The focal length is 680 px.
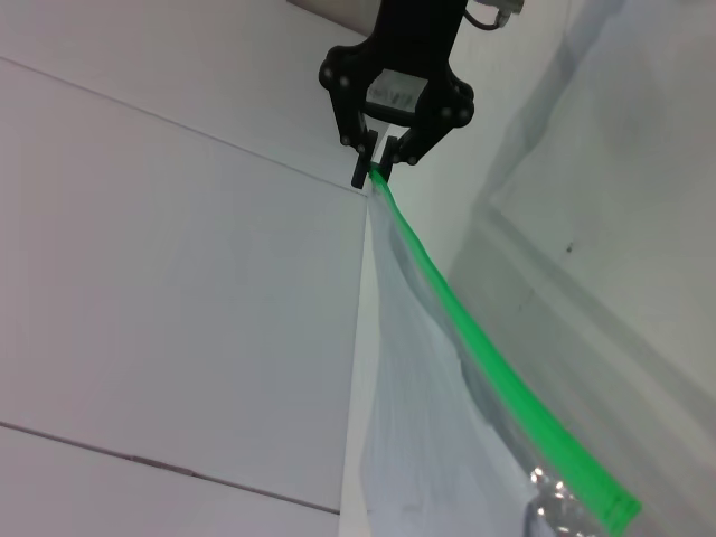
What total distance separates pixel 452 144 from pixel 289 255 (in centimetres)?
21.2

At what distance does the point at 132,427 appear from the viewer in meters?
0.517

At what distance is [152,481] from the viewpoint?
1.634ft

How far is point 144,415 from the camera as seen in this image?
0.526 m

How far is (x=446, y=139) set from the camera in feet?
1.972

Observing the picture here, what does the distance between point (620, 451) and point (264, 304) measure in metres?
0.432

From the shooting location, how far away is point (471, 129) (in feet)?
1.791

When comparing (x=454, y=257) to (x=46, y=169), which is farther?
(x=46, y=169)

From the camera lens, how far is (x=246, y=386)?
0.579 metres

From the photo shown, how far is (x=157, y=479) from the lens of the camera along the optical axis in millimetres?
500

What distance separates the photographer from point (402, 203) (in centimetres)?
67.4

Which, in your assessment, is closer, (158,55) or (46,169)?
(46,169)

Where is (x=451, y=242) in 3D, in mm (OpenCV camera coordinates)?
(74, -21, 499)

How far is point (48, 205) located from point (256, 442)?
28.2 centimetres

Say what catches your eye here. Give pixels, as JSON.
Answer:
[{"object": "zipper", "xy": [470, 324]}]

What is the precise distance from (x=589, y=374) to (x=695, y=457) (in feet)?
0.230

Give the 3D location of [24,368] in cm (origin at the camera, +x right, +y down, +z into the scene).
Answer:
(-24.3, 7.2, 51.2)

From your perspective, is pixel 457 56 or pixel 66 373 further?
pixel 457 56
